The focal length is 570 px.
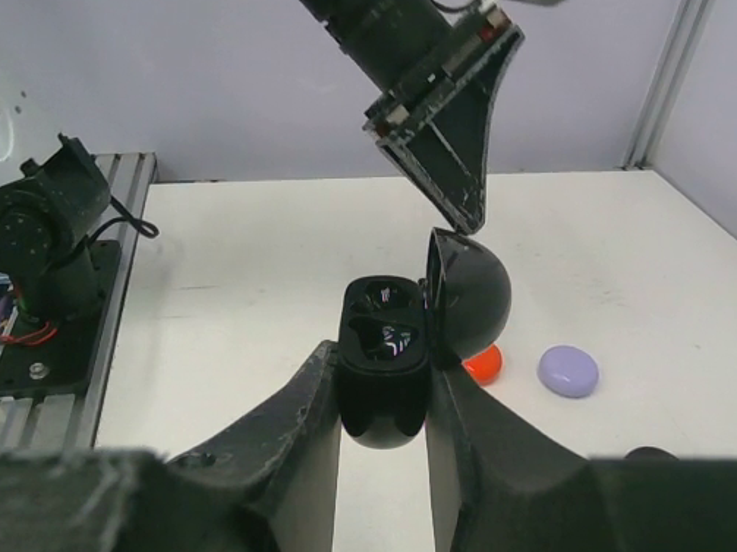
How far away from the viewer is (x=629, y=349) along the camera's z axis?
0.516m

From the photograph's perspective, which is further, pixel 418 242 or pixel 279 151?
pixel 279 151

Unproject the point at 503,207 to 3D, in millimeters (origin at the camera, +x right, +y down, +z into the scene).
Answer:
(169, -86, 710)

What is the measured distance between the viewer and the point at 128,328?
502 millimetres

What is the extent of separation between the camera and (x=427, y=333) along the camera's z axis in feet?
0.431

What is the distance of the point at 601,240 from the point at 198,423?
49.2cm

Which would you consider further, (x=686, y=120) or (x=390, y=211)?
(x=686, y=120)

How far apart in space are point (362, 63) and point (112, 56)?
0.483 m

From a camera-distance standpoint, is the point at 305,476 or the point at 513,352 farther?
the point at 513,352

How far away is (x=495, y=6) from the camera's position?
0.319 meters

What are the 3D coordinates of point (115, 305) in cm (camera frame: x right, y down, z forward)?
(-22.9, 2.7, 52.3)

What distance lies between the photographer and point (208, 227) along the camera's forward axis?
63.3 centimetres

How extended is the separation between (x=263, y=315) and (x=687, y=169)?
64.4 centimetres

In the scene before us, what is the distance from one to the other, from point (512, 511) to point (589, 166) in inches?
37.19

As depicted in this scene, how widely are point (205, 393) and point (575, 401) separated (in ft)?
0.978

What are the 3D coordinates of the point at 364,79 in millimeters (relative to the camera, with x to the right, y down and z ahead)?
(-5, -259, 758)

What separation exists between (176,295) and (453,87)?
0.339 meters

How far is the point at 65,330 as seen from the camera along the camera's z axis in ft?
1.603

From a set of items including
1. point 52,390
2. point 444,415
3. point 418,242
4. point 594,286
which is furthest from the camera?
point 418,242

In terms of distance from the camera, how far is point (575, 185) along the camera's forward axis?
77.1 centimetres

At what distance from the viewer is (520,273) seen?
0.600 m

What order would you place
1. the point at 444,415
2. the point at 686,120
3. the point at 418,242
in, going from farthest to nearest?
1. the point at 686,120
2. the point at 418,242
3. the point at 444,415

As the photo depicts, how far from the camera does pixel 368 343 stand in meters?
0.133
